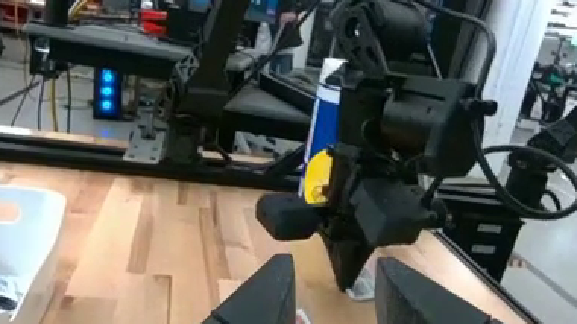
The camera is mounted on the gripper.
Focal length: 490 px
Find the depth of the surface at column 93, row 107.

Around 3.340 m

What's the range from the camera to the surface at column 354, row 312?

Around 0.445 m

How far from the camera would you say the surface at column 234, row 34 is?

Around 0.636 m

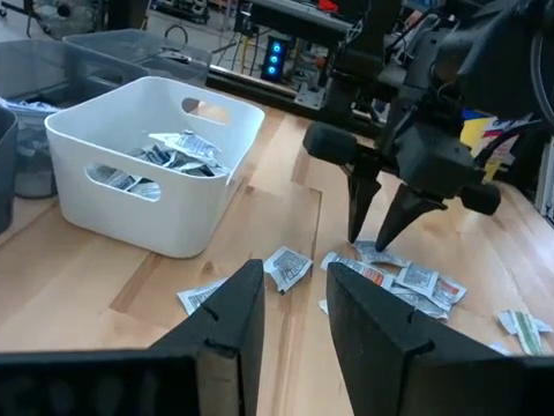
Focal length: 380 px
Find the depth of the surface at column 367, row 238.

Around 0.389 m

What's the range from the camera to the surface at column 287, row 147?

Around 0.535 m

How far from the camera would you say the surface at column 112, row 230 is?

Around 0.281 m

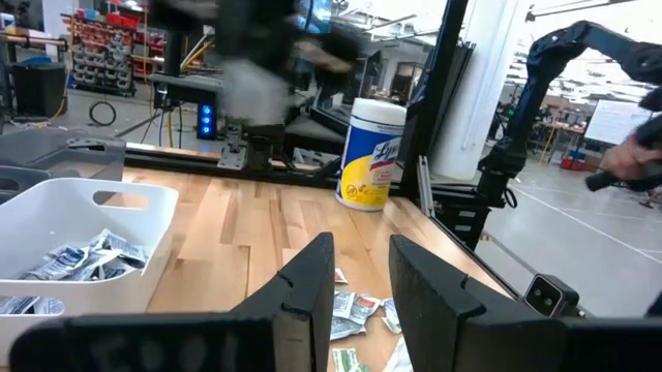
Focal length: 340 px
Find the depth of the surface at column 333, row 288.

Around 0.096 m

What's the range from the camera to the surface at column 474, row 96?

Around 3.484 m

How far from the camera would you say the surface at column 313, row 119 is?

Around 1.170 m

